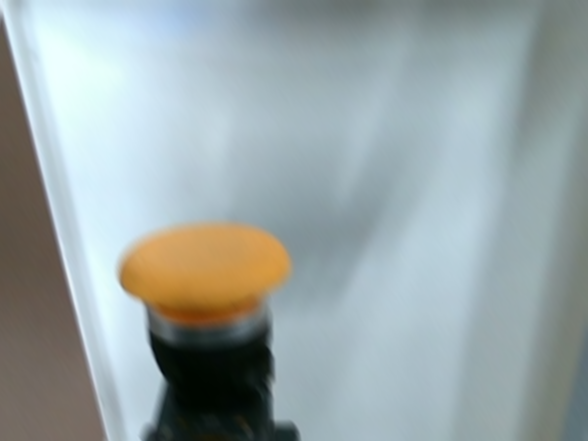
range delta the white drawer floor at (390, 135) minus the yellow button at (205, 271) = 93 mm
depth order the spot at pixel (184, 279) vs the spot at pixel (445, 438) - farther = The spot at pixel (445, 438)
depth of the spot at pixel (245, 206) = 212 mm
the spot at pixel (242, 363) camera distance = 121 mm
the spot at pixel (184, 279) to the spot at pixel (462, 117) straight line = 140 mm
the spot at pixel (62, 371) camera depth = 420 mm
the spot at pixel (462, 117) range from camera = 211 mm
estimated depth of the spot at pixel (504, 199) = 227 mm
